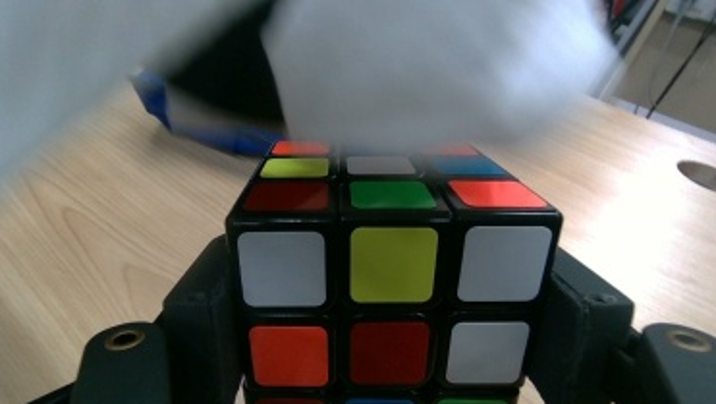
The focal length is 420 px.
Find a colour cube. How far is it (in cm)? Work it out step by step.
Location: (392, 246)
Edges: (238, 294), (543, 301)
Apparent size = sqrt((543 - 238)**2 + (301 - 294)**2) = 305 px
Physical size ~ 5.3 cm
Distance = focal length * physical size / apparent size = 420 * 5.3 / 305 = 7.3 cm
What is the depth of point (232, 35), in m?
0.06
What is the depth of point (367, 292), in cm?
7.2
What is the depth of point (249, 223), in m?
0.07
